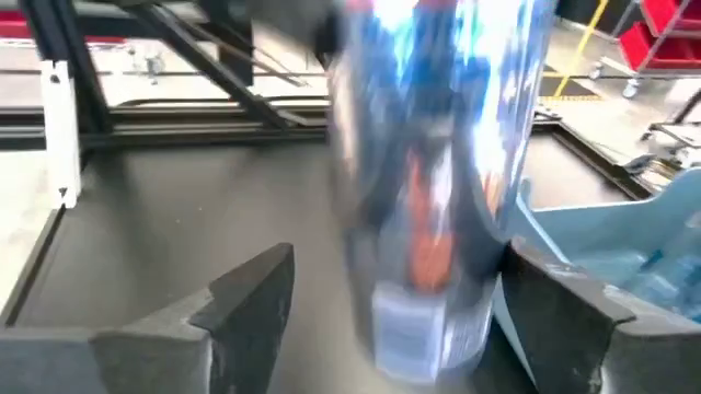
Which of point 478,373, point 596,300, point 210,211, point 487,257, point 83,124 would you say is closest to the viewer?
point 596,300

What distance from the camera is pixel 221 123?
1.572ft

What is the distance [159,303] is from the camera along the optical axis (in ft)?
0.924

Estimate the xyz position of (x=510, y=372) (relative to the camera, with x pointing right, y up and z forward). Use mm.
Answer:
(119, -133, 271)

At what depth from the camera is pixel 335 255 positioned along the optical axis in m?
0.338

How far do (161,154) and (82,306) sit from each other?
20.0 cm

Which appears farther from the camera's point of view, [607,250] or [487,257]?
[607,250]

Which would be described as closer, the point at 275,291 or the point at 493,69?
the point at 493,69

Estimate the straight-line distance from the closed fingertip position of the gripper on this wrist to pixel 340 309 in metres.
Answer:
0.202

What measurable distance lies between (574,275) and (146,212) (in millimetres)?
372

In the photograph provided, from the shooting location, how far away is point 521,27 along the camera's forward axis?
68 millimetres

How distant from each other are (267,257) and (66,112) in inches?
15.26

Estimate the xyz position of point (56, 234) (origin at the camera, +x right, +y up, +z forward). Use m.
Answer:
(-0.271, -0.033, 0.320)

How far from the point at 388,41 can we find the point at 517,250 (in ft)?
0.206

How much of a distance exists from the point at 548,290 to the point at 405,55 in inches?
2.37

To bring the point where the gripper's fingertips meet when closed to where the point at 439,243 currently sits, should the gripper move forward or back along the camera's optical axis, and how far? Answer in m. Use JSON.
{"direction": "back", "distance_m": 0.023}

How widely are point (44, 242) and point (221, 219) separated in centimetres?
14.9

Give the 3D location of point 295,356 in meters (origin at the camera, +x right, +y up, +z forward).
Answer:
(-0.045, -0.117, 0.263)

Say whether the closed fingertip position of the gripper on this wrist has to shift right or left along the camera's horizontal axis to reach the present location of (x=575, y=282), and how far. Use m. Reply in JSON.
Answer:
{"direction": "right", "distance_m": 0.037}

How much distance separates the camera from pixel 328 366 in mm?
260

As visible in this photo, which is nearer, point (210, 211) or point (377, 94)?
point (377, 94)

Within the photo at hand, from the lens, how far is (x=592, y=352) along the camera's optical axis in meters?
0.067

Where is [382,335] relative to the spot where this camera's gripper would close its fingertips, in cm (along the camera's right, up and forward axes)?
(-0.3, -2.1, -0.7)

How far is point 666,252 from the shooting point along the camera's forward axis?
14.61 inches

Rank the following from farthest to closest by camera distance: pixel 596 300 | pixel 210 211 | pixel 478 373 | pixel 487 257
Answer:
1. pixel 210 211
2. pixel 478 373
3. pixel 487 257
4. pixel 596 300

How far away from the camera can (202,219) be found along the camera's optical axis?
352mm

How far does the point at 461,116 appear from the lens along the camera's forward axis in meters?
0.074
